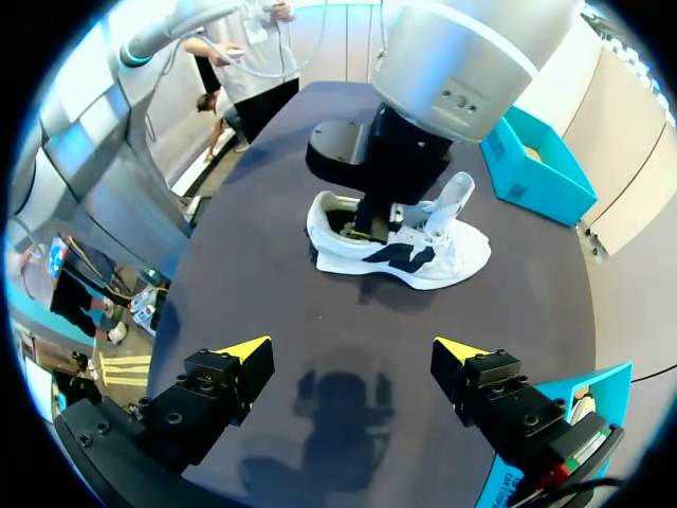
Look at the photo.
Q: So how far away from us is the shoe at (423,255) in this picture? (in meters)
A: 0.292 m
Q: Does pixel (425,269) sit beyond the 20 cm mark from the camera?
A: yes
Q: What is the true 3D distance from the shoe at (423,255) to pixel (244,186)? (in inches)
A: 15.6 in
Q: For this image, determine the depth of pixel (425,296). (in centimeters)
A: 33.1 cm
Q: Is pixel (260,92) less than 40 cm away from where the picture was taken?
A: no
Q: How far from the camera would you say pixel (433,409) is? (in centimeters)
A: 25.6 cm
